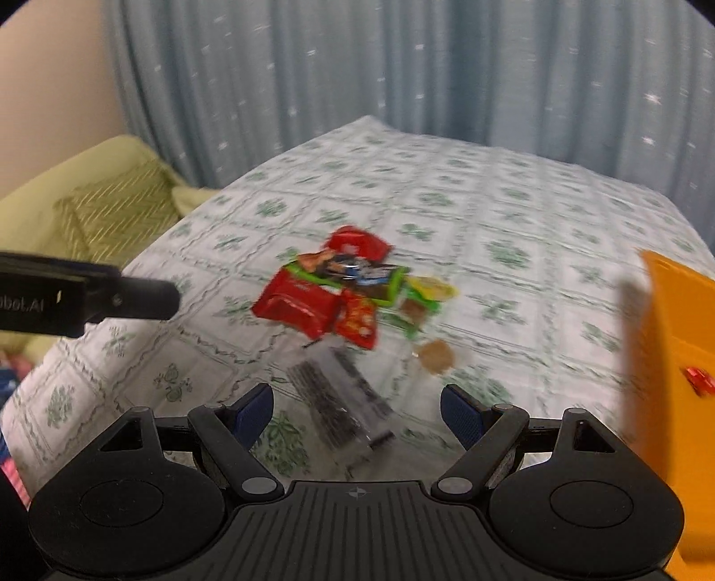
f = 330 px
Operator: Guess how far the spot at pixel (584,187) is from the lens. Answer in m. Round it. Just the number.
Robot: 0.45
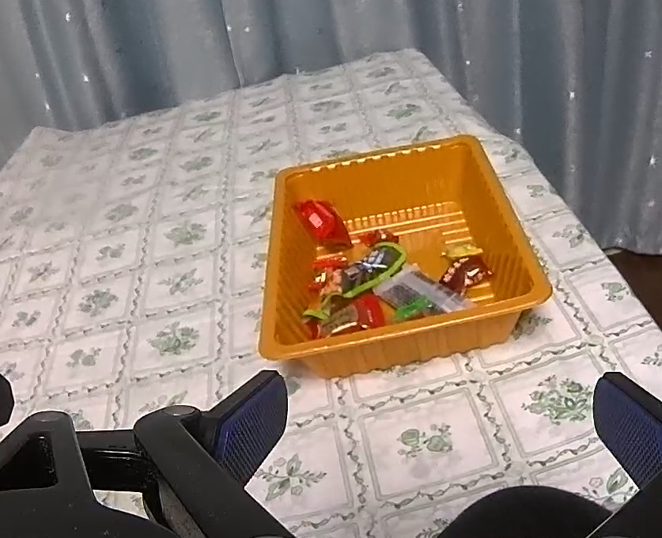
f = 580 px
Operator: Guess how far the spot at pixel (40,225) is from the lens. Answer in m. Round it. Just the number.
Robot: 0.78
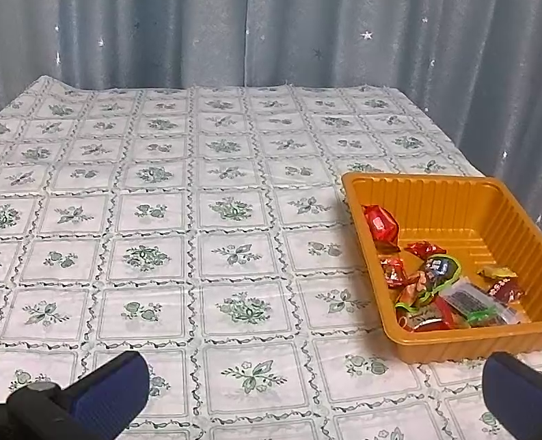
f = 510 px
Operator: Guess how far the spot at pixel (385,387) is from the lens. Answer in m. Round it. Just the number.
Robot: 0.42
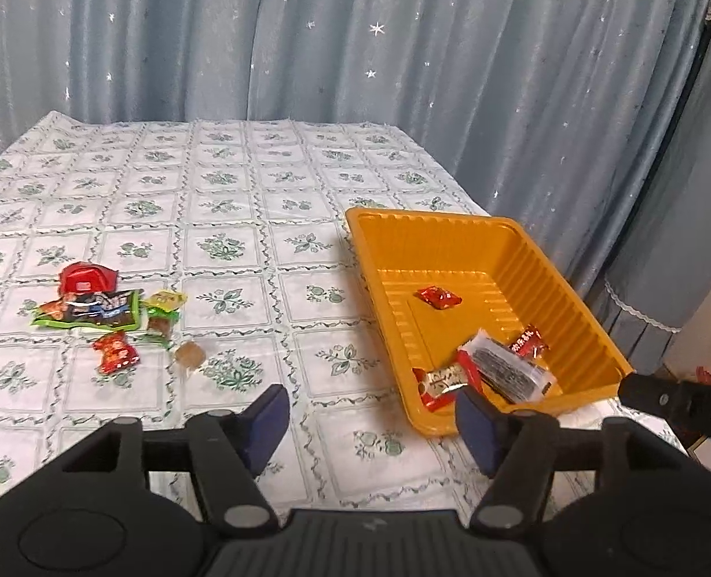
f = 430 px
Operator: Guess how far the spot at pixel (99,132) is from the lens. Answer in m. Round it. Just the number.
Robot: 0.68
